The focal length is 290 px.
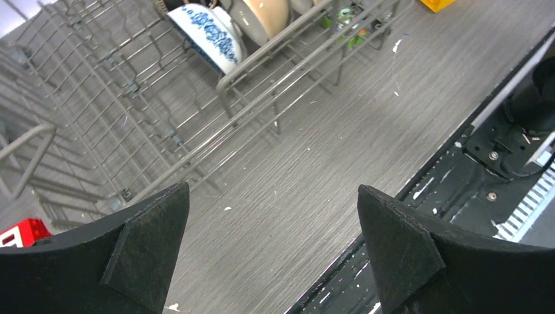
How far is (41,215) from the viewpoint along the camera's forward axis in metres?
0.240

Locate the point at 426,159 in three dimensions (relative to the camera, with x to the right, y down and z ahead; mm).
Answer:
(203, 4, 387)

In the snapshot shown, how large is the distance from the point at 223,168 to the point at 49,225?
0.690 feet

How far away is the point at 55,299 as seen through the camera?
0.199ft

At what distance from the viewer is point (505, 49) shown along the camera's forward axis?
0.438 meters

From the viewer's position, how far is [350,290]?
0.338m

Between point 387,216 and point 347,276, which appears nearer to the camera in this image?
point 387,216

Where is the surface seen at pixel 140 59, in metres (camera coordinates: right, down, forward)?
(-0.235, -0.168, 0.487)

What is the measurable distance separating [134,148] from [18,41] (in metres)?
0.341

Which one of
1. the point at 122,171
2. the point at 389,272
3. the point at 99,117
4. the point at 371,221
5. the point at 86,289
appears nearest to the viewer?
the point at 86,289

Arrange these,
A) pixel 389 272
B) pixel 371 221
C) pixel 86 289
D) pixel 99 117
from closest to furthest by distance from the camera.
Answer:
pixel 86 289
pixel 389 272
pixel 371 221
pixel 99 117

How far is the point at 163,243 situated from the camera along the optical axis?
0.117 meters

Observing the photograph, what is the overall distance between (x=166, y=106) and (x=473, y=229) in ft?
1.517

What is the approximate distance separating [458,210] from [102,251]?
400mm

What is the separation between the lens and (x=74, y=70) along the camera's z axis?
0.488 metres

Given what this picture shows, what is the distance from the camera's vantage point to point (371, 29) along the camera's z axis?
46.2cm

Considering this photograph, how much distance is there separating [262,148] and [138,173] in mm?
186

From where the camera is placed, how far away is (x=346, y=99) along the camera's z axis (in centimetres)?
43.0

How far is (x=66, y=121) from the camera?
457 millimetres

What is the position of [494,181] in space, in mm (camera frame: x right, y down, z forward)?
(281, 31, 366)

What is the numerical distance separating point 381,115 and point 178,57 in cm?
34.6

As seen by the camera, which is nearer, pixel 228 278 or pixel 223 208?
pixel 228 278
